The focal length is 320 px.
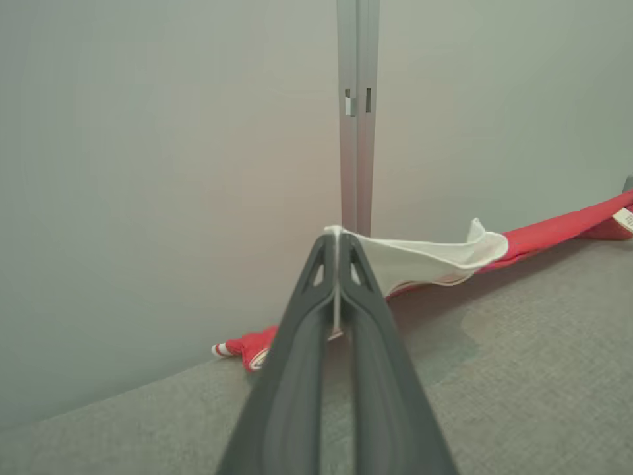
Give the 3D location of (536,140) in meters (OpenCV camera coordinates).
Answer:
(0.454, -0.201, 0.641)

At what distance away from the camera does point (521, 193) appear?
684 millimetres

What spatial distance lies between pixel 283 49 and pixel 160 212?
0.815ft

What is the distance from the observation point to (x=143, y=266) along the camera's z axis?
0.410m

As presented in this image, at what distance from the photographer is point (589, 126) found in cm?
69.5

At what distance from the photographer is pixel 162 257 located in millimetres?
416

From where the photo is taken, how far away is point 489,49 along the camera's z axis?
51.3 cm

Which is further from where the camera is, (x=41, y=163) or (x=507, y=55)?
(x=507, y=55)

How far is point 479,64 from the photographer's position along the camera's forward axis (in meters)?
0.517

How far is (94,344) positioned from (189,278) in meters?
0.142

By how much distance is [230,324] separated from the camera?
0.492 m

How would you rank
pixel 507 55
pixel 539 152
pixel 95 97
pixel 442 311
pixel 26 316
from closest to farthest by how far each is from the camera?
1. pixel 442 311
2. pixel 95 97
3. pixel 26 316
4. pixel 507 55
5. pixel 539 152

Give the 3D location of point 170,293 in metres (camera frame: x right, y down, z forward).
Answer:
(-0.194, 0.075, 0.437)

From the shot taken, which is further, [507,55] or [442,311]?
[507,55]

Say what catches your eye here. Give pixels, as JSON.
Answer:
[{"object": "red-and-white garment", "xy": [550, 227]}]

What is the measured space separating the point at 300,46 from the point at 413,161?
258mm

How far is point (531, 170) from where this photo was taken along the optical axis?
0.670 m

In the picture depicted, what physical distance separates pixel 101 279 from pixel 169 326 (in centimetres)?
11.0
